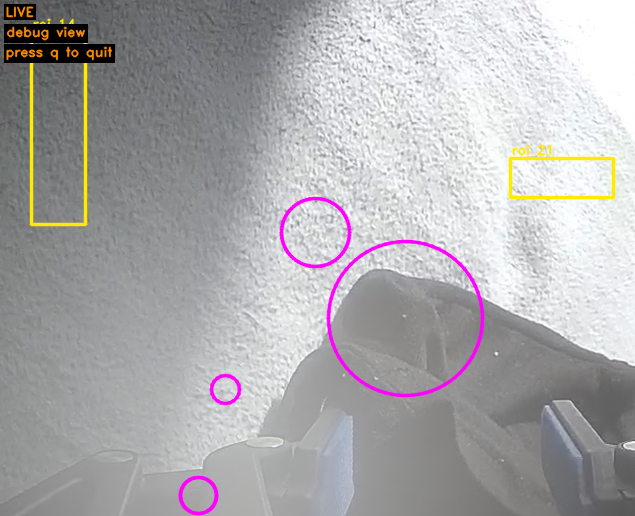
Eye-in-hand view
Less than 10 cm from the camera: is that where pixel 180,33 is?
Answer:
no
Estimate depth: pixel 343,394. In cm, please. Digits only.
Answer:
15.5
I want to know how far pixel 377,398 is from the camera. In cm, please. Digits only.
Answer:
15.2
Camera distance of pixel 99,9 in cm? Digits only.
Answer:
14.3
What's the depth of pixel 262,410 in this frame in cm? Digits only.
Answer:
16.0
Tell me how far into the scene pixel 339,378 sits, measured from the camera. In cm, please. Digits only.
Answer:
15.7
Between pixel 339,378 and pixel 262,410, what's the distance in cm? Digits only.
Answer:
2.0
